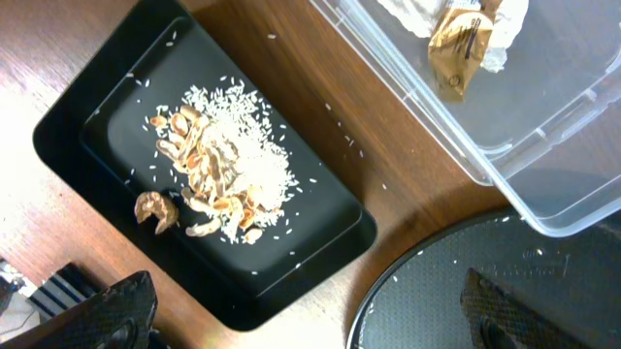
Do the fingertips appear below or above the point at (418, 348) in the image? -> above
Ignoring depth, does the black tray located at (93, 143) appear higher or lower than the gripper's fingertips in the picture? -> higher
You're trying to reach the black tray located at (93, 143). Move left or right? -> left
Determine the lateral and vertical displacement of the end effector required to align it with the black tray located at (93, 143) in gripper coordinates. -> left 0.214 m, down 0.035 m
